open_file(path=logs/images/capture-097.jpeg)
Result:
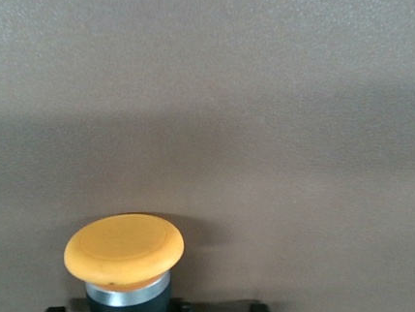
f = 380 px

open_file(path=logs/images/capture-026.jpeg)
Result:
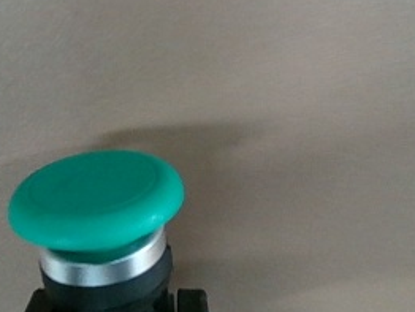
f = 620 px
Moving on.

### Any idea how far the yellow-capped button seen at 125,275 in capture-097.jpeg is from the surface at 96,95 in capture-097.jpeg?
0.061m

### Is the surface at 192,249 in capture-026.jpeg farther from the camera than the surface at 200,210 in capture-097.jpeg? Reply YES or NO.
YES

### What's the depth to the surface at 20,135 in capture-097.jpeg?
0.129m

